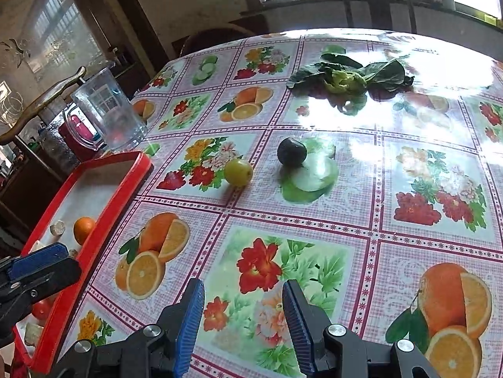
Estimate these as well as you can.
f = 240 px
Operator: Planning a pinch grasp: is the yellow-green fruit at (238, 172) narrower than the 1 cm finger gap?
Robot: No.
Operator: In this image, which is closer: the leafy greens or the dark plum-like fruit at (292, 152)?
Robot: The dark plum-like fruit.
